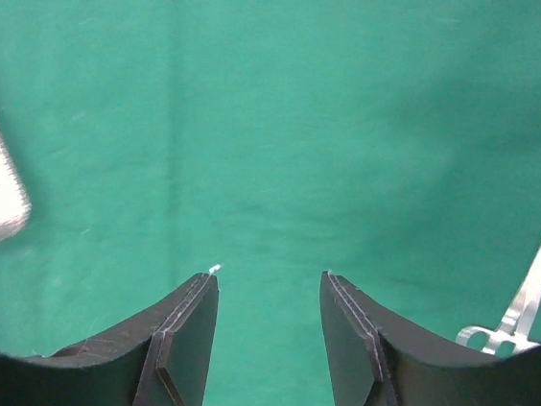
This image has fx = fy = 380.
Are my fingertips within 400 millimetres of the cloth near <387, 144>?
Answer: yes
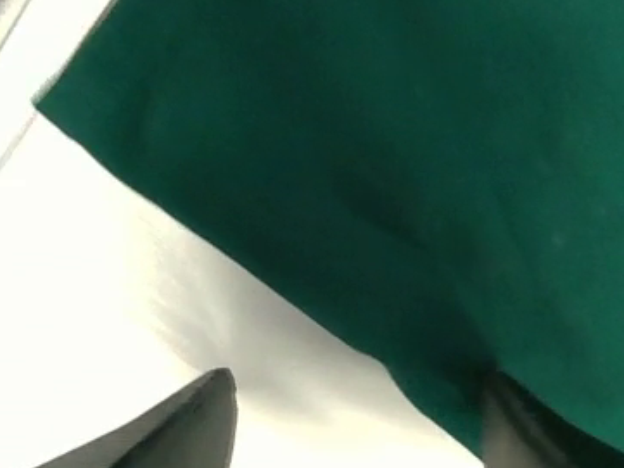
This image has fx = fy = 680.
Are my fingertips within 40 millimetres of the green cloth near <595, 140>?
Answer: no
